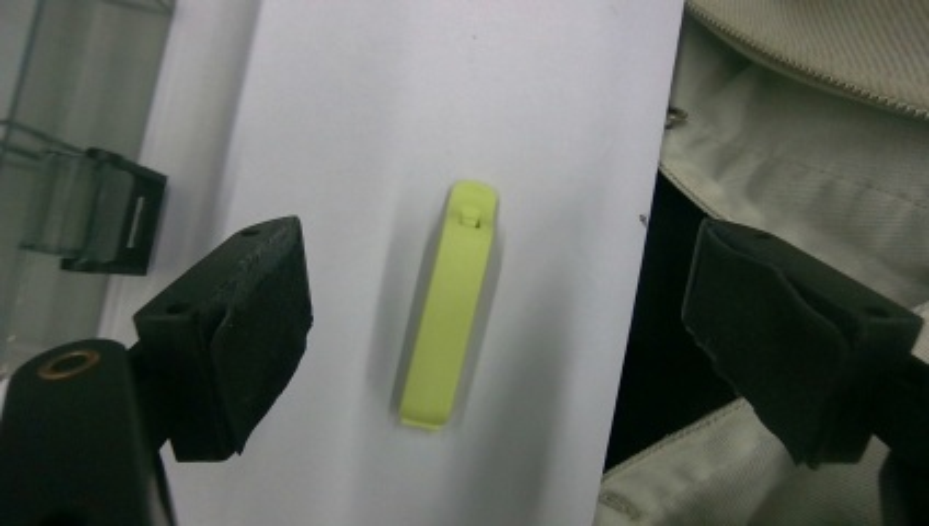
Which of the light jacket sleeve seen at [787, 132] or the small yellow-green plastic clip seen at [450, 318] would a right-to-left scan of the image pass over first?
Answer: the light jacket sleeve
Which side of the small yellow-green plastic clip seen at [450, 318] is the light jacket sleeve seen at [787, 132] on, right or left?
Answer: right
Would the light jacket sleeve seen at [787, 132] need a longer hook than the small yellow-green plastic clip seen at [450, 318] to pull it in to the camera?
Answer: yes
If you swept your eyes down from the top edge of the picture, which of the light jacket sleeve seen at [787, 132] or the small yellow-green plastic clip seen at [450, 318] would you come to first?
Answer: the light jacket sleeve
